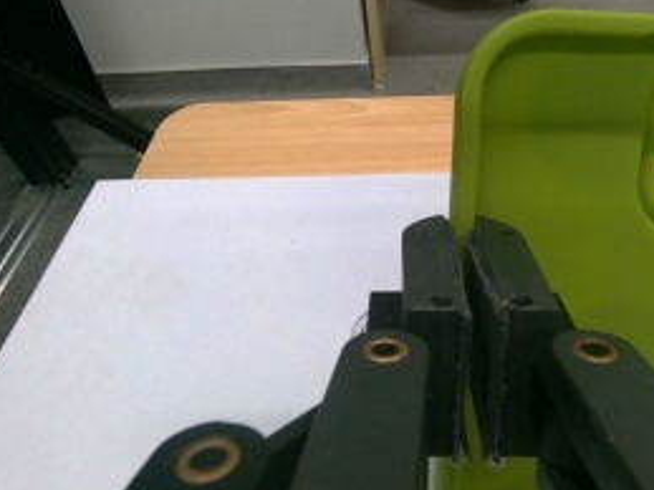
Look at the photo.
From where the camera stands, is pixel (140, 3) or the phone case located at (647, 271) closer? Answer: the phone case located at (647, 271)
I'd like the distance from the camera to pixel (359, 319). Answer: about 220mm
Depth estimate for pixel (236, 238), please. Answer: about 260mm
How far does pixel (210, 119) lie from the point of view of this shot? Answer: about 362mm
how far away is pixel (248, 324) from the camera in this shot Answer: about 228mm
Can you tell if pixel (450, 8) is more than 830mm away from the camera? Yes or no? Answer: yes
